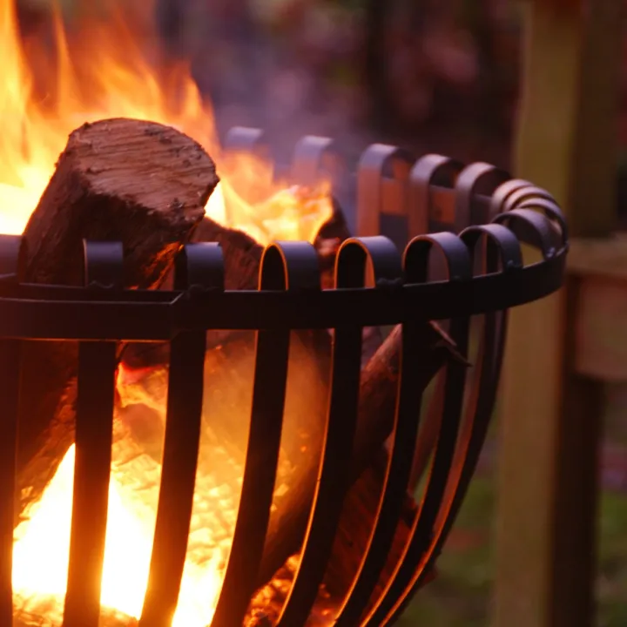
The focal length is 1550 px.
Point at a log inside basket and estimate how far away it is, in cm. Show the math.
Position in the image: (101, 205)
Opposite edges: (17, 505), (150, 122)
Apparent size = √((150 − 17)² + (505 − 122)²) = 405 px
True size ≈ 26.0 cm
Depth = focal length × true size / apparent size = 1550 × 26.0 / 405 = 99.5 cm
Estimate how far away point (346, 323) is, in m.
0.947
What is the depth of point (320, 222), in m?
1.274
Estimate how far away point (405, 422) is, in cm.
99.5
